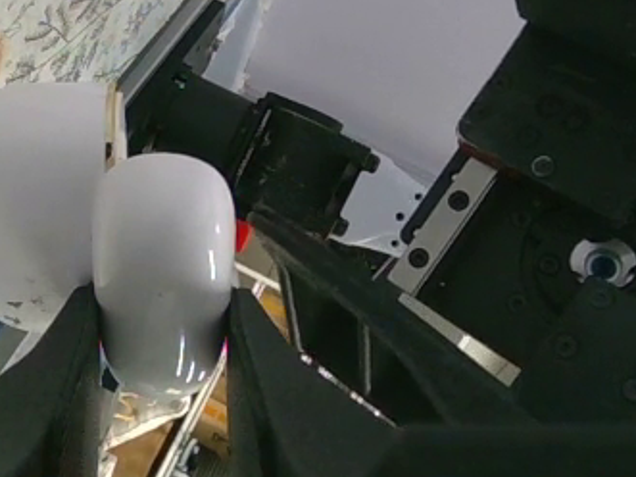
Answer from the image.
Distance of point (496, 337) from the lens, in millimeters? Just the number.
237
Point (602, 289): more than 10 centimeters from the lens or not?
Yep.
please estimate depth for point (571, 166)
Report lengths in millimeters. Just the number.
230
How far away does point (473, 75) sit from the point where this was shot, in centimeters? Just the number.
86.1
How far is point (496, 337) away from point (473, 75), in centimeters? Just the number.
66.0
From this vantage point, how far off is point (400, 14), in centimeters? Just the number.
83.7
